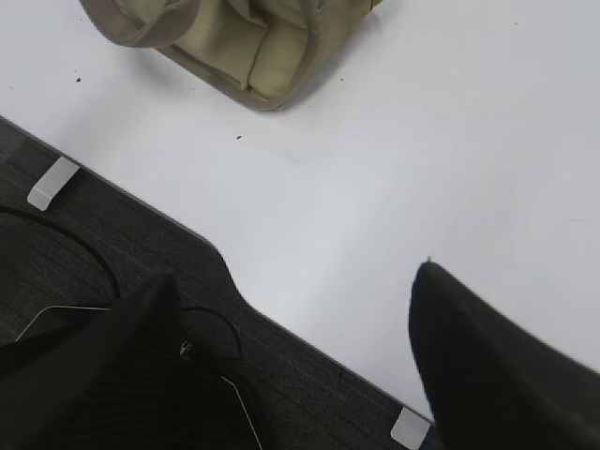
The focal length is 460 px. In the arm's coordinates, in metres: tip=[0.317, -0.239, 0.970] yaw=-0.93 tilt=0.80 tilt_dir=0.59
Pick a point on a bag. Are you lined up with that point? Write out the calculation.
Bag: at (255, 49)
Going straight down, the gripper lands at: (269, 379)
Gap right in the image: about -0.018 m
Gap up in the image: about 0.214 m
Image right, in the arm's axes = (cos(yaw), sin(yaw)) = (cos(-0.93), sin(-0.93)) = (0.598, -0.802)
Image up, in the arm's axes = (-sin(yaw), cos(yaw)) = (0.802, 0.598)
Move = gap right * image right + gap up * image up = -0.018 * (0.598, -0.802) + 0.214 * (0.802, 0.598) = (0.161, 0.142) m
Target = tip + move = (0.317, -0.239) + (0.161, 0.142) = (0.478, -0.097) m
Distance to move = sqrt(0.161^2 + 0.142^2) = 0.215 m
Lined up (within 0.02 m)? 0.215 >= 0.02, so no
